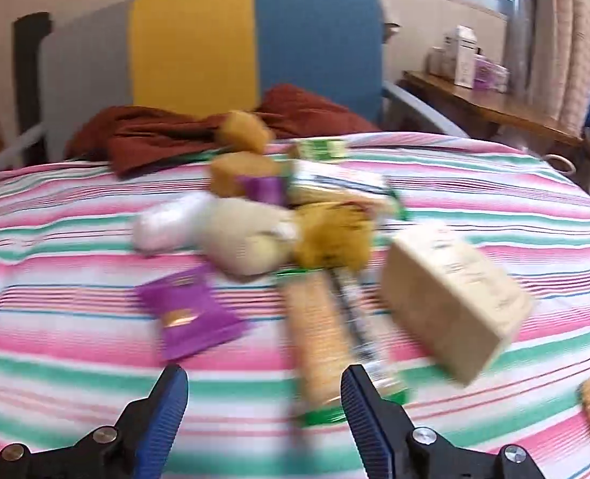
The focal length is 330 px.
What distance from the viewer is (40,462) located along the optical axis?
1.95 inches

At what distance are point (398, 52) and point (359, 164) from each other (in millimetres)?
1044

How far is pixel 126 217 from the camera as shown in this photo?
0.31m

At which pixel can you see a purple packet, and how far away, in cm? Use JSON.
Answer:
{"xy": [191, 318], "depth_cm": 17.9}

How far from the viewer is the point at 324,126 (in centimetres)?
60.7

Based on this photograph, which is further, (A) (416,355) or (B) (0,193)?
(B) (0,193)

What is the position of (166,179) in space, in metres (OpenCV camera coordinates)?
(-0.153, -0.076, 0.376)

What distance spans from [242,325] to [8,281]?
0.24 meters

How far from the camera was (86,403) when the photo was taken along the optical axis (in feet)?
0.48

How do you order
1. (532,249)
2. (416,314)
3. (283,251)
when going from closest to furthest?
1. (416,314)
2. (283,251)
3. (532,249)

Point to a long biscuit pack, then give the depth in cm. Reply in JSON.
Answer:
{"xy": [325, 342], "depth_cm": 17.7}

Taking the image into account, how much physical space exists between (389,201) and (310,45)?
0.78 metres

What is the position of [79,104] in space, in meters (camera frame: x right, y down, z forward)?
(-0.684, -0.471, 0.852)

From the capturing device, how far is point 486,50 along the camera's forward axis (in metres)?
1.12

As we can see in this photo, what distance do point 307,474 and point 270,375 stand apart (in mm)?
63

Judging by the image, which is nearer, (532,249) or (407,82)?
(532,249)

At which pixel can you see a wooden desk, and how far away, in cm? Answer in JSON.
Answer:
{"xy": [491, 111], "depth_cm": 75.0}

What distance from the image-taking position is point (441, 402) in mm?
165

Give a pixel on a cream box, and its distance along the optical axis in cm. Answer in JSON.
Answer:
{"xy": [454, 299], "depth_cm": 17.2}

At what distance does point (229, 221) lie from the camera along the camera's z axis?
0.773 ft

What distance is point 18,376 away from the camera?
0.489ft
